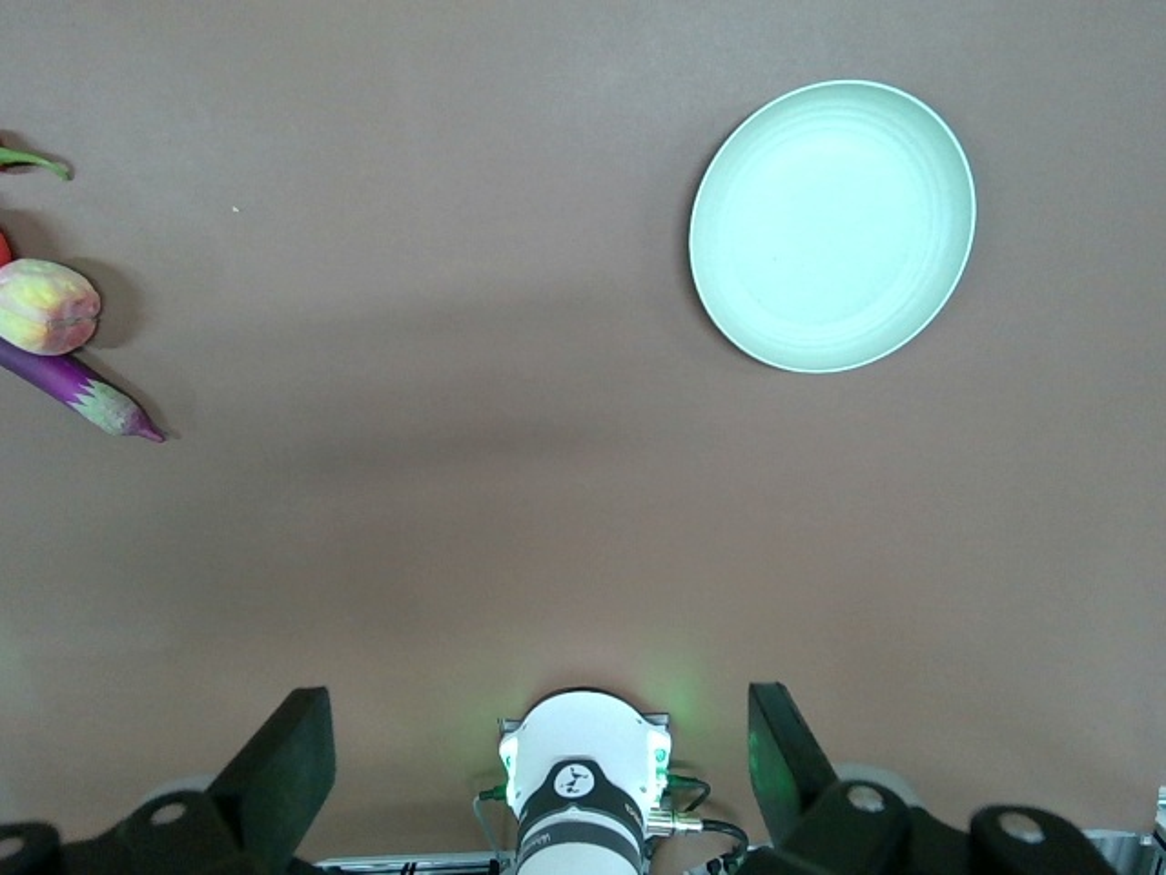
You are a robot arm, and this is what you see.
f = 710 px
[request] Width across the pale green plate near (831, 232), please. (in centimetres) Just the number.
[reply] 22.8
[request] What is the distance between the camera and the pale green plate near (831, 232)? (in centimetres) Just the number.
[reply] 57.9
